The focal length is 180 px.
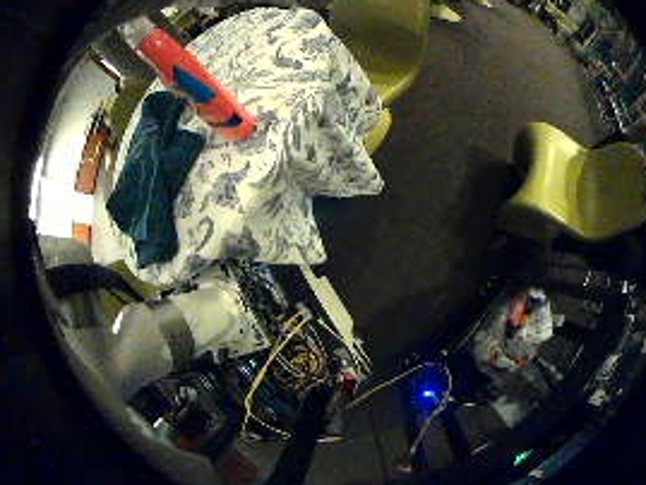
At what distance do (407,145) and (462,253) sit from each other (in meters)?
0.76

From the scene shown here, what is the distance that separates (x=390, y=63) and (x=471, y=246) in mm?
1078

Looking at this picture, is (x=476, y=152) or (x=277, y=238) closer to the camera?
(x=277, y=238)

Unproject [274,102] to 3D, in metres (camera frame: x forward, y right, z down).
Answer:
(0.252, -0.094, -0.233)

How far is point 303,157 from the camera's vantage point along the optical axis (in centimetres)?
29.2

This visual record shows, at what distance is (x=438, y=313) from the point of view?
941 millimetres

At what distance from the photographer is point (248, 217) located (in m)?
0.28

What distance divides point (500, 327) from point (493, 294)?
305mm

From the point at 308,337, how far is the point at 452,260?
2.889 feet

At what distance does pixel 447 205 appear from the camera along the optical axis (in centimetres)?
88.9

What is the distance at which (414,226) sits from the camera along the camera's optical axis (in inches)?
37.35

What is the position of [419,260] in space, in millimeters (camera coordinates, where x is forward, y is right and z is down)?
(953, 546, 120)

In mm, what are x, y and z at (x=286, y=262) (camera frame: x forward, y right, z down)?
(454, -89, 51)

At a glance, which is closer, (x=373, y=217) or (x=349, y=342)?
(x=349, y=342)

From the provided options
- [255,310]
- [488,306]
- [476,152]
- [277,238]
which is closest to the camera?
[255,310]

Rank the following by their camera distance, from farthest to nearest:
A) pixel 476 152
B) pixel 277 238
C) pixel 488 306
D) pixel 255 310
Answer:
1. pixel 476 152
2. pixel 488 306
3. pixel 277 238
4. pixel 255 310

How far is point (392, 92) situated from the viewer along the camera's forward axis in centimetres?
48.1

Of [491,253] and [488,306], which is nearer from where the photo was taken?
[488,306]

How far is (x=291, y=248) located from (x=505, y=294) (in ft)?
3.44

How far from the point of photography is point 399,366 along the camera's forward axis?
98.5cm

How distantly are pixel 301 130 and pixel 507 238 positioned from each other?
1343mm

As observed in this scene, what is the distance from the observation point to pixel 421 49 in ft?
1.09

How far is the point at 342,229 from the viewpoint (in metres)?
1.05
